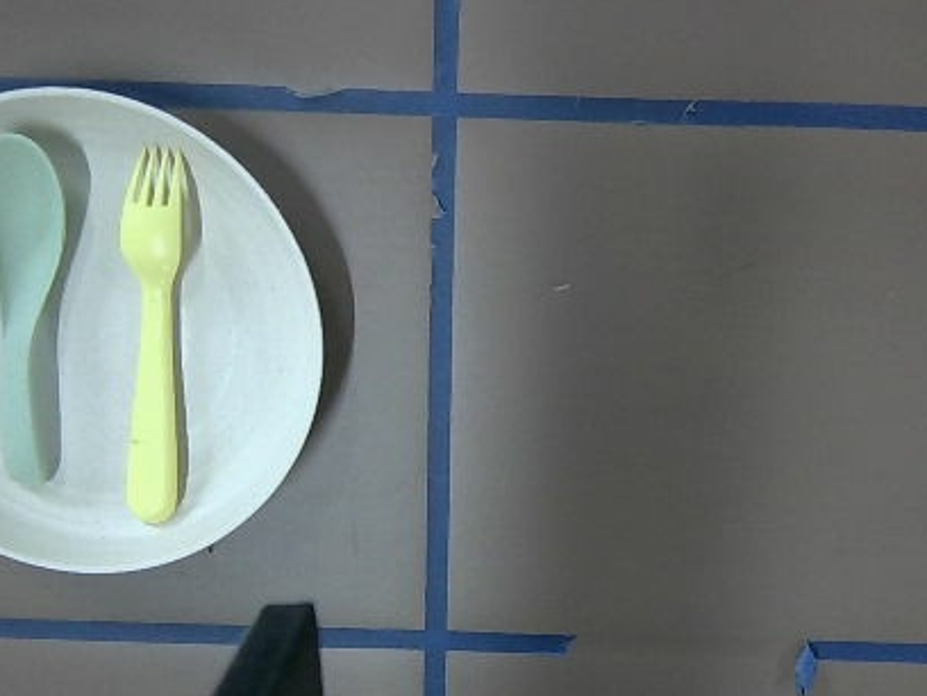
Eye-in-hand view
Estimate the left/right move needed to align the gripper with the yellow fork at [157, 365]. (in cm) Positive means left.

18.4

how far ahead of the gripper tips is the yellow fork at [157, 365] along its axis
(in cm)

27.9

